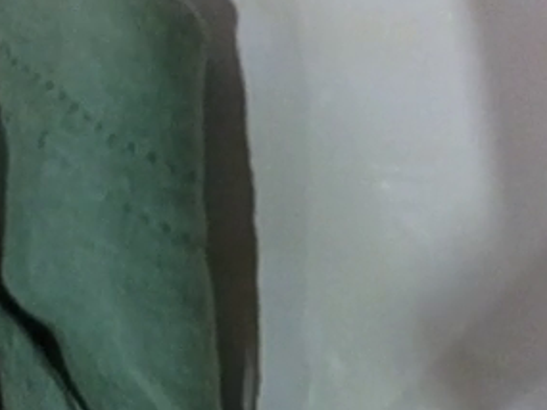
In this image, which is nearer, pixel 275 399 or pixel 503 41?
pixel 503 41

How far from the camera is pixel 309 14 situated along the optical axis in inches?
2.82

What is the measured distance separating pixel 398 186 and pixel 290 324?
2.4cm

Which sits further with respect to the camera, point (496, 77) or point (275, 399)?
point (275, 399)

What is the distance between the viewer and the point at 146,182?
69mm

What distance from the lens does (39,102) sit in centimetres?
7.1

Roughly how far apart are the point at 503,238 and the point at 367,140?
19 millimetres

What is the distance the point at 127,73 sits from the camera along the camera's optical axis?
0.067m

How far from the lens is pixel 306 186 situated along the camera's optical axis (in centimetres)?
7.8

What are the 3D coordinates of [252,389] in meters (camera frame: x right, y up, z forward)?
(-0.003, -0.026, 0.091)

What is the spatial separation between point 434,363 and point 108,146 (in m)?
0.048

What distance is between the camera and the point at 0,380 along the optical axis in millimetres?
78

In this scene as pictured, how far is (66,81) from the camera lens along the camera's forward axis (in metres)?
0.069

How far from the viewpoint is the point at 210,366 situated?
0.079 m

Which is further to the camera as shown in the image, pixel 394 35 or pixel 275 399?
pixel 275 399

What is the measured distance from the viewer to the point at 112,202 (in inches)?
2.77

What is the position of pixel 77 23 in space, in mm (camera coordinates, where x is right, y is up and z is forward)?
(-21, 20, 67)

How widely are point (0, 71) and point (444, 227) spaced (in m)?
0.056

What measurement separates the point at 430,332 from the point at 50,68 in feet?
0.181

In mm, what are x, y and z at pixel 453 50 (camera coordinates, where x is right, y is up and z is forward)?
(19, 17, 68)
